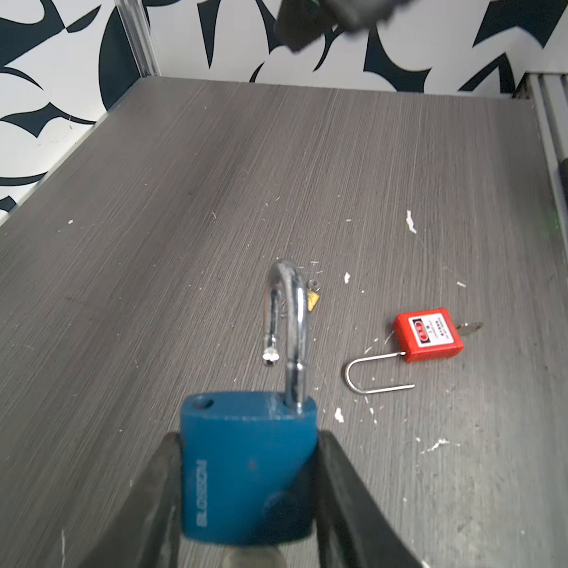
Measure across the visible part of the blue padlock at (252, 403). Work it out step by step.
True size ~ 3.7 cm
Opposite edges: (182, 405), (314, 402)
Apparent size = sqrt((314 - 182)**2 + (405 - 402)**2) = 132 px
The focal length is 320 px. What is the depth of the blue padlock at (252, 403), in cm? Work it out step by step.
Depth = focal length * true size / apparent size = 320 * 3.7 / 132 = 9.0 cm
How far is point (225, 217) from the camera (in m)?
0.43
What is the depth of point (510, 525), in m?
0.23
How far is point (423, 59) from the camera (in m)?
0.56
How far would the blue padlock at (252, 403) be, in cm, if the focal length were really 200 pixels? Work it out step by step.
Depth = focal length * true size / apparent size = 200 * 3.7 / 132 = 5.6 cm
